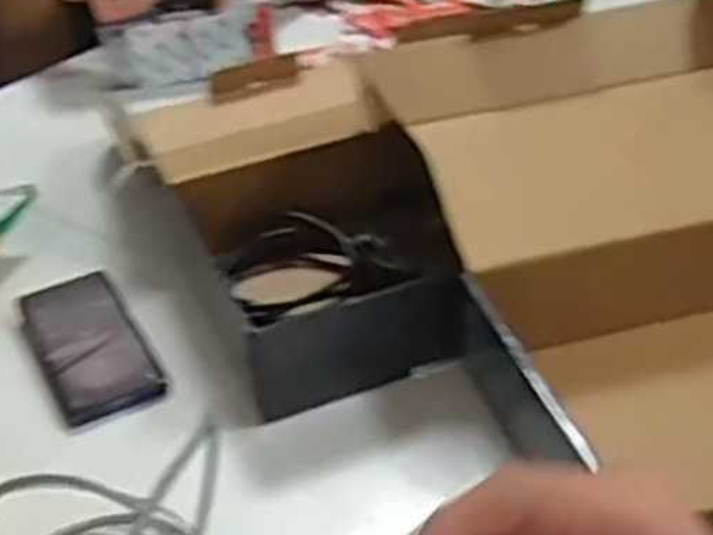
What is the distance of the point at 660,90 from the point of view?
856 millimetres

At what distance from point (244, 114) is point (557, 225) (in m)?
0.378

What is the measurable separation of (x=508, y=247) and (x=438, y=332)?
247 millimetres

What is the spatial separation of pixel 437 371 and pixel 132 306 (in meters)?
0.251

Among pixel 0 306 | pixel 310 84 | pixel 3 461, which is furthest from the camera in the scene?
pixel 310 84

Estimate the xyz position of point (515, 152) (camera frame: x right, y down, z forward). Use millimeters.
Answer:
(141, -102, 923)

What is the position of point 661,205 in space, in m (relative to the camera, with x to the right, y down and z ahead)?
(0.257, -0.052, 0.880)

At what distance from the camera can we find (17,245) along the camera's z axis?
0.909 meters

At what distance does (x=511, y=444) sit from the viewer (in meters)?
0.661

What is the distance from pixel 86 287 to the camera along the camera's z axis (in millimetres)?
842

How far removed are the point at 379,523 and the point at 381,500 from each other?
1.4 cm

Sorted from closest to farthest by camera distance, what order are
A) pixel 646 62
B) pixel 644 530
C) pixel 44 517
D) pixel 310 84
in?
pixel 644 530 → pixel 44 517 → pixel 646 62 → pixel 310 84

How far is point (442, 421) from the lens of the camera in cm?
68.1

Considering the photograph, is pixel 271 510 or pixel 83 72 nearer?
pixel 271 510

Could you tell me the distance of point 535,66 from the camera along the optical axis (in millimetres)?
921

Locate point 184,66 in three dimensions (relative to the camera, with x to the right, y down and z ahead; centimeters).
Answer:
(-20.3, -23.7, 121.3)

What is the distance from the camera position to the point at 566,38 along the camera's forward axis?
2.978ft

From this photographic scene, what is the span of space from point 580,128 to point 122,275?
0.409 m

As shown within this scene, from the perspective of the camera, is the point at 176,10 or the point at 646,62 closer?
the point at 646,62

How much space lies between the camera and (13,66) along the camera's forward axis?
1.989 meters

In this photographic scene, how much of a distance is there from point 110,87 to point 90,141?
191 millimetres

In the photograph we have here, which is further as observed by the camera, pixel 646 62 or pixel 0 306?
pixel 646 62

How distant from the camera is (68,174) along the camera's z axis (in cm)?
104.5
